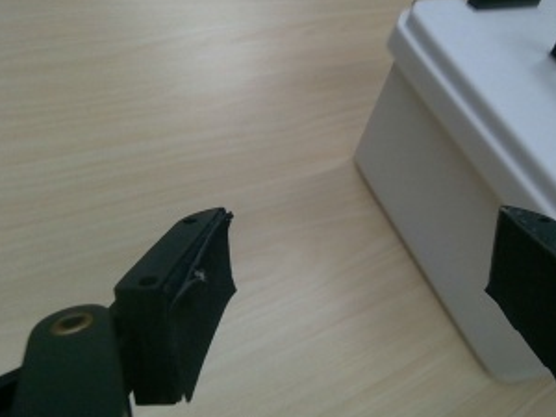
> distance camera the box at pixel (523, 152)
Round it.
0.19 metres
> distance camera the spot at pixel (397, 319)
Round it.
0.28 metres
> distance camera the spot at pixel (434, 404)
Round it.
0.26 metres
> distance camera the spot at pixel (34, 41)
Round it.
0.36 metres
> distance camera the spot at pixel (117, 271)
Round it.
0.27 metres
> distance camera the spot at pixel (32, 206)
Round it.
0.28 metres
